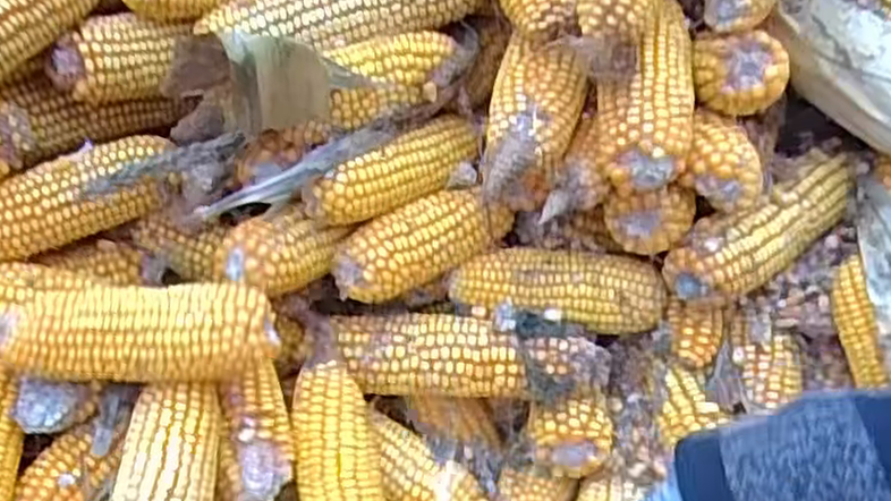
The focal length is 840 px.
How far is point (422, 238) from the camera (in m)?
0.535
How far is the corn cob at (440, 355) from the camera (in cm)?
56.2
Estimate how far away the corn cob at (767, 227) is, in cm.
54.9
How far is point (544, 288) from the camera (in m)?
0.542
